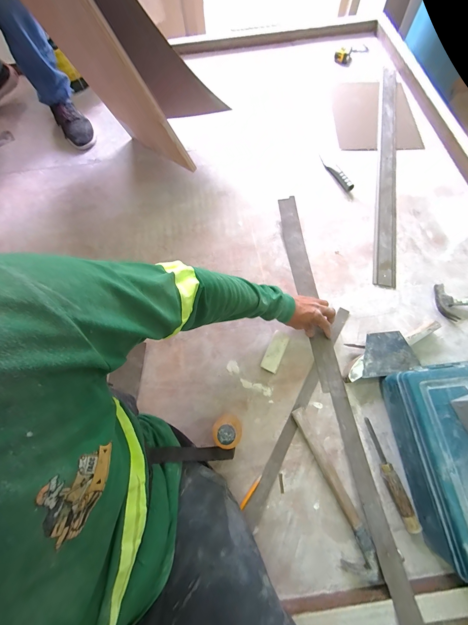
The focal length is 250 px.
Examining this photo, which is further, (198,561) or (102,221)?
(102,221)

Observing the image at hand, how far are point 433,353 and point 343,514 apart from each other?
0.430m

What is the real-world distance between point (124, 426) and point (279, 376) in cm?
37.6

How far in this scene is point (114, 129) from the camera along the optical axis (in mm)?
970

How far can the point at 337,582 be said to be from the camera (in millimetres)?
482

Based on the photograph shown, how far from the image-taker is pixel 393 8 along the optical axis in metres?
1.408

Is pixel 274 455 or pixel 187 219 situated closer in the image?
pixel 274 455

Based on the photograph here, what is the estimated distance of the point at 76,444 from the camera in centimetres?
19.3

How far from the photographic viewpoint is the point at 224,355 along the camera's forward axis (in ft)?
2.119

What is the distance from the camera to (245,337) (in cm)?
65.6

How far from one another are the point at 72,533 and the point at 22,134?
52.60 inches

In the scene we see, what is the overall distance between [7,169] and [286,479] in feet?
4.339

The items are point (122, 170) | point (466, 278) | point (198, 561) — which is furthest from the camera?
point (122, 170)

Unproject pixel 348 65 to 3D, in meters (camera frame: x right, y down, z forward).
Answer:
(0.486, -1.042, 1.073)

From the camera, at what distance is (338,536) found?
0.507 meters

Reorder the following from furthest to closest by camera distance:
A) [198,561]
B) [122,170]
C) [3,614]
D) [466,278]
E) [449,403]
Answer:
[122,170], [466,278], [449,403], [198,561], [3,614]

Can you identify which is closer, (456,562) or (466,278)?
(456,562)

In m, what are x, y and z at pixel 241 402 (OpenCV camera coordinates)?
(0.018, 0.209, 0.590)

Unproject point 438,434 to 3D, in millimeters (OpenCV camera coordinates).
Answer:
(374, 222, 463)

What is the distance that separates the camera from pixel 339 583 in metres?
0.480

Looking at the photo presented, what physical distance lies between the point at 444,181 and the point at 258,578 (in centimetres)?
116.0

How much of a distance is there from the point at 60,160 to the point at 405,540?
1440 millimetres

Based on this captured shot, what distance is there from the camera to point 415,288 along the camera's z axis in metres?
0.693
